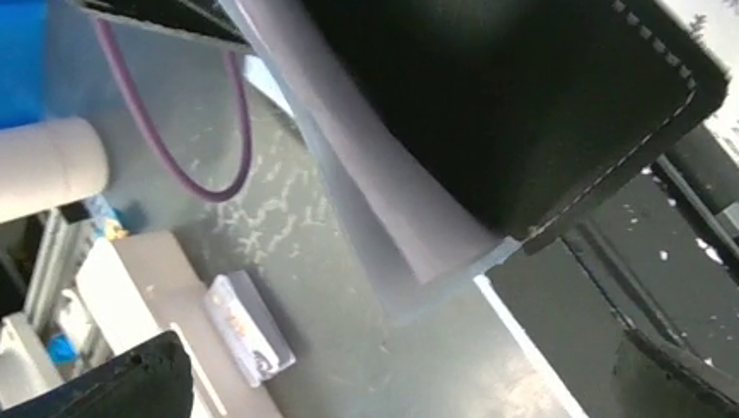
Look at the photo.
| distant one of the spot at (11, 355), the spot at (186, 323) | The spot at (11, 355) |
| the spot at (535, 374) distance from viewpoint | 41.9 cm |
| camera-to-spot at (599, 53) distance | 11.9 cm |
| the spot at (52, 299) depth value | 88.3 cm |
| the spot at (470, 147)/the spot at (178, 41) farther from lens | The spot at (178, 41) |
